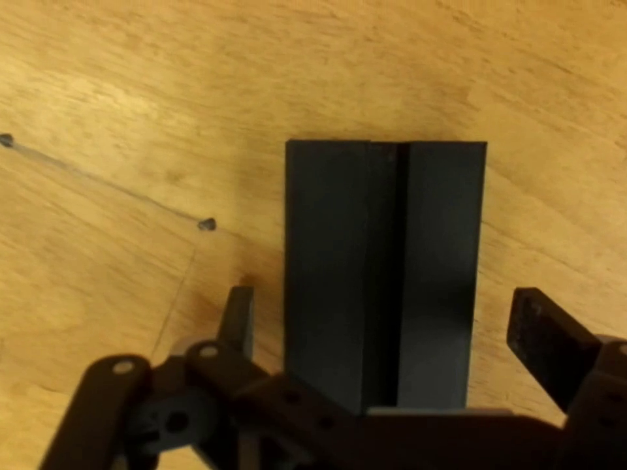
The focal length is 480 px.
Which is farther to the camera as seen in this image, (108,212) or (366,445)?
(108,212)

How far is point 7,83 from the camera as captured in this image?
5.72 inches

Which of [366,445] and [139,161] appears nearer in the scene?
[366,445]

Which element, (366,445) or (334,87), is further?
(334,87)

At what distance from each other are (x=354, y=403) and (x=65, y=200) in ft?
0.392

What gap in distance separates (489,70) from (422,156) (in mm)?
43

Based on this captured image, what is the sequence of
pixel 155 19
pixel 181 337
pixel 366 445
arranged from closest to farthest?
pixel 366 445
pixel 155 19
pixel 181 337

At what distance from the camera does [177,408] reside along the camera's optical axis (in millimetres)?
110

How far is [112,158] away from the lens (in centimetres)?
15.4

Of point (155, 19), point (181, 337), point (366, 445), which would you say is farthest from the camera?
point (181, 337)

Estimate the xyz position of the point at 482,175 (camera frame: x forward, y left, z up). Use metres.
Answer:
(0.159, -0.055, 0.020)

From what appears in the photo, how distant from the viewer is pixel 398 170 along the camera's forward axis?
0.542ft

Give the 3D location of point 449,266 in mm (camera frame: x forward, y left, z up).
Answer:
(162, -45, -11)

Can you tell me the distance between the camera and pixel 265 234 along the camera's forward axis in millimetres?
167

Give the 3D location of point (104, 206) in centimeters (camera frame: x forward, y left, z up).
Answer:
(15.7, 7.0, 0.9)

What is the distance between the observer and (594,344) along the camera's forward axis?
126 millimetres

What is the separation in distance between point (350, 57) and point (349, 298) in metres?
0.080

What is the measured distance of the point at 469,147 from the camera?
0.157 m

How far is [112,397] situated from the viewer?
95 mm

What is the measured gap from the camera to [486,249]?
7.15 inches

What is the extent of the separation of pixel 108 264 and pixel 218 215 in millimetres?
41

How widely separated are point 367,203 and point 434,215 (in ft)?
0.073
